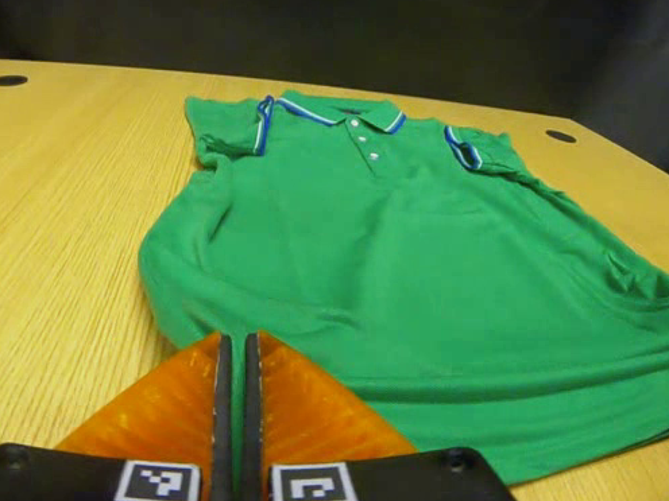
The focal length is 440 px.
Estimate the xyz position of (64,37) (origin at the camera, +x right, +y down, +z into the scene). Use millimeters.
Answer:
(-410, -362, 489)

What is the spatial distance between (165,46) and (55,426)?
606 mm

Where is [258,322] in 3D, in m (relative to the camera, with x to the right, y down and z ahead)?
(-0.035, 0.040, 0.205)

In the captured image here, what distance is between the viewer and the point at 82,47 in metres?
0.51

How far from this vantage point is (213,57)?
0.56 meters

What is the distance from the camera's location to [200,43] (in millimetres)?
547

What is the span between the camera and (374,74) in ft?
2.05

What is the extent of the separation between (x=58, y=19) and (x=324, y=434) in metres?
0.71

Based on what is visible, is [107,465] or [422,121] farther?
[422,121]

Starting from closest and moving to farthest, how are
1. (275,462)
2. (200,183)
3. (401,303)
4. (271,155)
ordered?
(275,462) → (401,303) → (200,183) → (271,155)

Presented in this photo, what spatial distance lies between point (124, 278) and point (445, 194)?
27.3 centimetres

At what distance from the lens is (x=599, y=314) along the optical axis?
26.3cm

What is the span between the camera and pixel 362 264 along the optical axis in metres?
0.27

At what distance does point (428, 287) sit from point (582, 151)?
47.6cm

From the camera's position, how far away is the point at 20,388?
14.2 cm

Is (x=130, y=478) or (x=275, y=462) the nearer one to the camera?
(x=130, y=478)

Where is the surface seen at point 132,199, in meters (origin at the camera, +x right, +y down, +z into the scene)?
(-0.138, -0.036, 0.271)

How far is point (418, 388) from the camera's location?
19.1cm

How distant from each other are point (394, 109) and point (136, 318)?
1.434 feet

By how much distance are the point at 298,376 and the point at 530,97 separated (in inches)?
29.39

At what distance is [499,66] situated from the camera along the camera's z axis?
643 millimetres

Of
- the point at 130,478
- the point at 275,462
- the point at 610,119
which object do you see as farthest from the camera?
the point at 610,119

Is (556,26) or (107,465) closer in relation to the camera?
(107,465)
